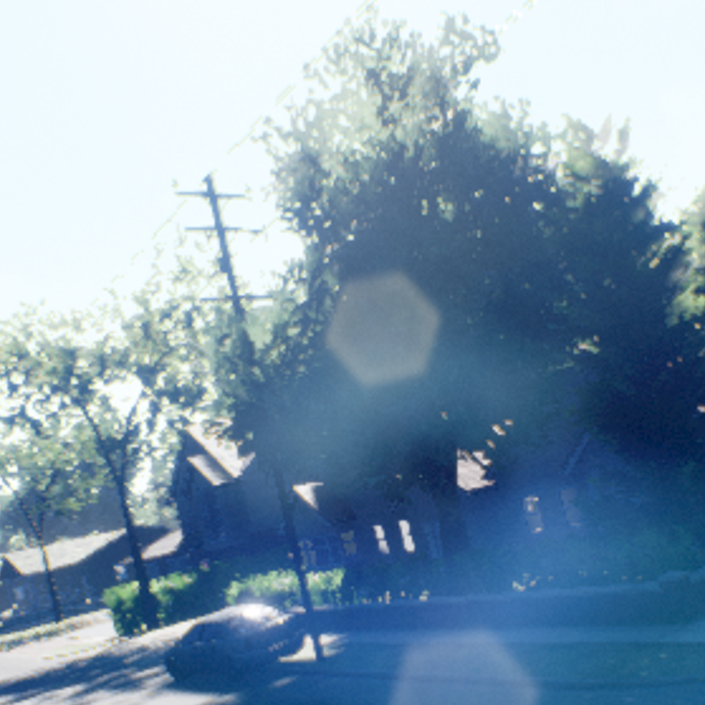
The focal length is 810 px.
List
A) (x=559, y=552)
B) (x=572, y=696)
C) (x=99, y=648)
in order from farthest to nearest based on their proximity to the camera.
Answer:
(x=99, y=648), (x=559, y=552), (x=572, y=696)

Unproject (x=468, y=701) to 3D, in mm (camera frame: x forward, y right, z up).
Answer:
(12509, 1936, -5797)

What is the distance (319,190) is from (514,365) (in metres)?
7.46

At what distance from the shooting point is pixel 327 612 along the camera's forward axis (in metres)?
23.6

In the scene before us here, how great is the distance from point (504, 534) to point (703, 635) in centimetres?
1884

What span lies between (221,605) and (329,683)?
27859 mm

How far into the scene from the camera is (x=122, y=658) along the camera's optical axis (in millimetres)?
29746

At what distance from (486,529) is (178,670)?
14075mm

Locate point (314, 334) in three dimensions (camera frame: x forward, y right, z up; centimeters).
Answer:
(1881, -78, 25)

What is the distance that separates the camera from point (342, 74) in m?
18.2

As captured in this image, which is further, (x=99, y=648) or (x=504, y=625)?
(x=99, y=648)

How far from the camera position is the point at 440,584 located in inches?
784

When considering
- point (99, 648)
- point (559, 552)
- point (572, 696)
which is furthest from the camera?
point (99, 648)

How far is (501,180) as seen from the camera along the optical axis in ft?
69.2

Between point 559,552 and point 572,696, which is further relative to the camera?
point 559,552

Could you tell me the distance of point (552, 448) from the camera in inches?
1147

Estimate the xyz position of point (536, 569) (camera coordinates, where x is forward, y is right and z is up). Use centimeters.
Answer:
(1730, 417, -492)

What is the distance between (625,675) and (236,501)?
1536 inches

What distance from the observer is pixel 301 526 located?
136 feet

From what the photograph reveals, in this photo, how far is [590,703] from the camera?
10759mm

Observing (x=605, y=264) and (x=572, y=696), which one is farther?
(x=605, y=264)

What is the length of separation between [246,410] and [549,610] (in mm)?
10097

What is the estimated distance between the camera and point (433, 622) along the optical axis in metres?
19.7
